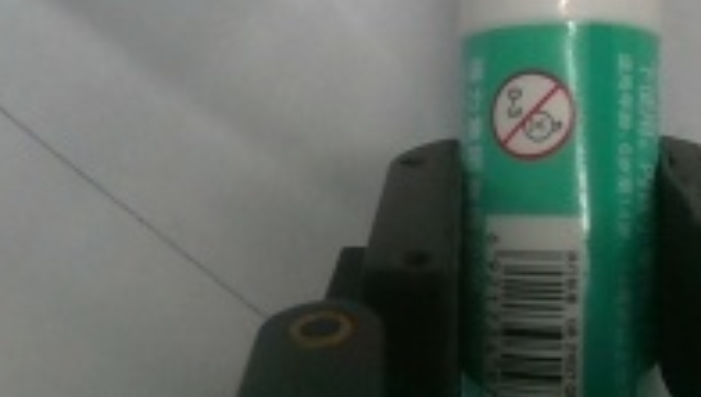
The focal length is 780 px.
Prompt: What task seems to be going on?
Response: The gripper seems to be grasping or holding a green and white tube.

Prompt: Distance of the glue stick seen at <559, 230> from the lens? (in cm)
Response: 8.1 centimetres

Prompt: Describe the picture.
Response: A green and white tube with a barcode and a round warning symbol sits between dark gripper fingers, against a plain greyish-white background.

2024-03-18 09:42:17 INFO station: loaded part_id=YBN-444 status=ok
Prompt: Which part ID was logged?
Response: The logged part ID was YBN-444.

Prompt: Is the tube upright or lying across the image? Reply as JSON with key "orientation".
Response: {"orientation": "upright"}

